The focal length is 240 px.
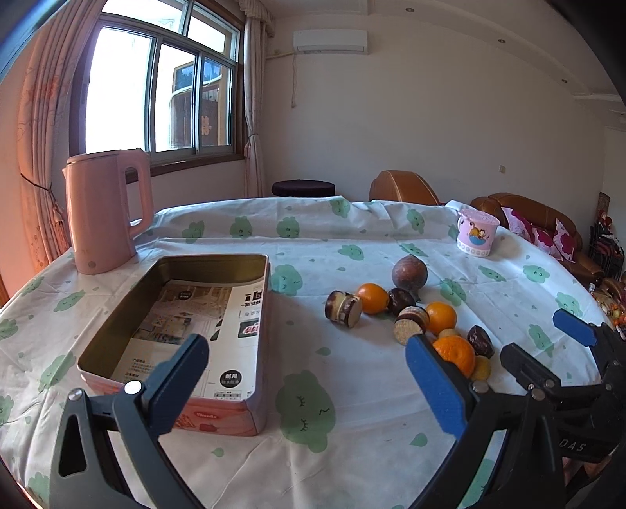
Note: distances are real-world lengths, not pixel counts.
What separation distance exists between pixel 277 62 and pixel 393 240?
8.832ft

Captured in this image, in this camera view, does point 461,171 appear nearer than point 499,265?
No

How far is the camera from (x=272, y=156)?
2420mm

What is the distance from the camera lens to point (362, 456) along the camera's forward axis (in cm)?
12.0

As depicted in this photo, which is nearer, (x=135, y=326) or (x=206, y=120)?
(x=135, y=326)

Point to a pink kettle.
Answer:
[106, 212]

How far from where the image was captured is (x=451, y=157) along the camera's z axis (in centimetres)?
204.8

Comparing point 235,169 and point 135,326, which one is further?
point 235,169

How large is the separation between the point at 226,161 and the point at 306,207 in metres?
1.795

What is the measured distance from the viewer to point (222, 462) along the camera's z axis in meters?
0.110

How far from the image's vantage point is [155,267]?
0.256 metres

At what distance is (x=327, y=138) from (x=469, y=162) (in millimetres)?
1618

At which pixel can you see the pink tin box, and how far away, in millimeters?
(263, 313), 198 millimeters

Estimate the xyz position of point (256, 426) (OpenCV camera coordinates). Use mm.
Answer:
(-32, 104, 130)

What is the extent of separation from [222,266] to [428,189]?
4.694ft

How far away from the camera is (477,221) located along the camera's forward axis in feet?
1.284

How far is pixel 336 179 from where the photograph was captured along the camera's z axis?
7.989 ft

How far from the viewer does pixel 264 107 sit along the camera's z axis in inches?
86.14

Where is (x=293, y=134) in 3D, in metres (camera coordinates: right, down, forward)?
(-0.141, -1.434, 2.288)
